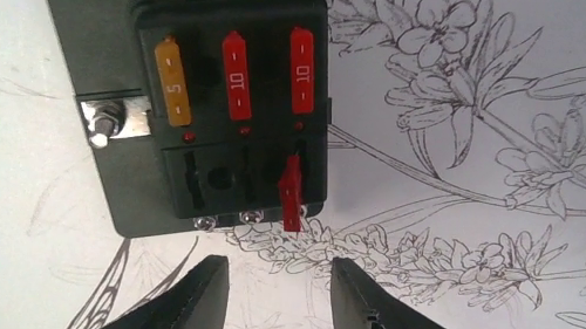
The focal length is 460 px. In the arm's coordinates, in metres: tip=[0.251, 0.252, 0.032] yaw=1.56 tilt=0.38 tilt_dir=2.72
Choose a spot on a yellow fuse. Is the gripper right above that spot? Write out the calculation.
Yellow fuse: pixel (167, 50)
Where the gripper would land: (261, 230)
Error right in the picture ≈ -0.022 m
Error up in the picture ≈ 0.070 m
Picture right, in the arm's axes = (cos(yaw), sin(yaw)) = (cos(1.56), sin(1.56)) = (0.011, 1.000)
Picture up, in the arm's axes = (-sin(yaw), cos(yaw)) = (-1.000, 0.011)
Move = error right × picture right + error up × picture up = -0.022 × (0.011, 1.000) + 0.070 × (-1.000, 0.011) = (-0.070, -0.021) m
Target = tip + move = (0.251, 0.252) + (-0.070, -0.021) = (0.181, 0.231) m
Distance to move = √((-0.070)² + (-0.021)²) = 0.073 m
Lined up (within 0.02 m)? 0.073 ≥ 0.02, so no
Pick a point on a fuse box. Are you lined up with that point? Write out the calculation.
Fuse box: pixel (192, 41)
Where the gripper would land: (261, 230)
Error right in the picture ≈ -0.017 m
Error up in the picture ≈ 0.070 m
Picture right, in the arm's axes = (cos(yaw), sin(yaw)) = (cos(1.56), sin(1.56)) = (0.011, 1.000)
Picture up, in the arm's axes = (-sin(yaw), cos(yaw)) = (-1.000, 0.011)
Move = error right × picture right + error up × picture up = -0.017 × (0.011, 1.000) + 0.070 × (-1.000, 0.011) = (-0.070, -0.016) m
Target = tip + move = (0.251, 0.252) + (-0.070, -0.016) = (0.181, 0.236) m
Distance to move = √((-0.070)² + (-0.016)²) = 0.072 m
Lined up (within 0.02 m)? 0.072 ≥ 0.02, so no
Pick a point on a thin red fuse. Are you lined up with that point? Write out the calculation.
Thin red fuse: pixel (233, 45)
Where the gripper would land: (261, 230)
Error right in the picture ≈ -0.007 m
Error up in the picture ≈ 0.071 m
Picture right, in the arm's axes = (cos(yaw), sin(yaw)) = (cos(1.56), sin(1.56)) = (0.011, 1.000)
Picture up, in the arm's axes = (-sin(yaw), cos(yaw)) = (-1.000, 0.011)
Move = error right × picture right + error up × picture up = -0.007 × (0.011, 1.000) + 0.071 × (-1.000, 0.011) = (-0.071, -0.006) m
Target = tip + move = (0.251, 0.252) + (-0.071, -0.006) = (0.180, 0.246) m
Distance to move = √((-0.071)² + (-0.006)²) = 0.071 m
Lined up (within 0.02 m)? 0.071 ≥ 0.02, so no
